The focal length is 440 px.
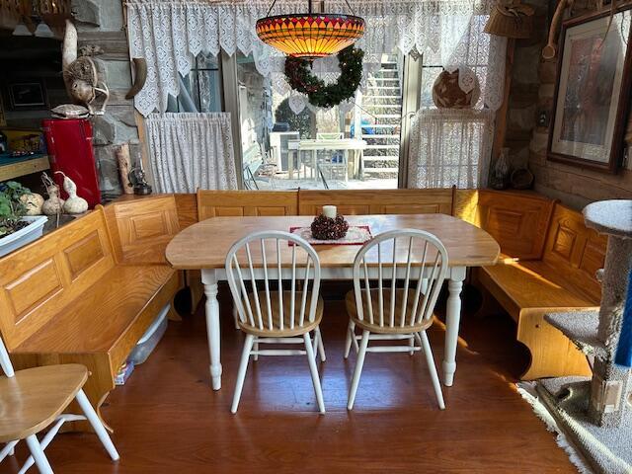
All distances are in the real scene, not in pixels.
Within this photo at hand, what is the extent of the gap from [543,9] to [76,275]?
3409 millimetres

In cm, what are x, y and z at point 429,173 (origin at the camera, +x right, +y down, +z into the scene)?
(87, -49, 341)

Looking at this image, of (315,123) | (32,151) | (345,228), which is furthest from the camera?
(32,151)

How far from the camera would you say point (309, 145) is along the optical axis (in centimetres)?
350

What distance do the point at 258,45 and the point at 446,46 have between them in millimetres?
1313

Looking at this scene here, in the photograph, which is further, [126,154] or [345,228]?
[126,154]

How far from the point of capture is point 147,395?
2.26m

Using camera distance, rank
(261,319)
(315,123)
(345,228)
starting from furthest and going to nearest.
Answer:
1. (315,123)
2. (345,228)
3. (261,319)

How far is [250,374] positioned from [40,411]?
1097mm

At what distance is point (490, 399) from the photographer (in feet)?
7.23

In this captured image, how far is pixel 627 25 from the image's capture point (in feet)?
7.27

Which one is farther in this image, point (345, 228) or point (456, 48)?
point (456, 48)

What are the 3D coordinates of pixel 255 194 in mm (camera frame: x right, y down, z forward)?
(-445, -315, 3260)

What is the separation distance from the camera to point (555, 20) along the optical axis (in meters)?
2.74

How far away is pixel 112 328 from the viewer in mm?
2088

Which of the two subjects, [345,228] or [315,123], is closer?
[345,228]

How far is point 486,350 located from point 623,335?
0.96 m

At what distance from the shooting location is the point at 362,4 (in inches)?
120

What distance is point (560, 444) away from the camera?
1.89 m

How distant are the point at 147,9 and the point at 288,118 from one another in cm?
120

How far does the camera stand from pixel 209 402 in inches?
86.7

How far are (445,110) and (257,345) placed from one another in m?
2.17

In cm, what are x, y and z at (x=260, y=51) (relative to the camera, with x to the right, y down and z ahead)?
(-39, -128, 307)
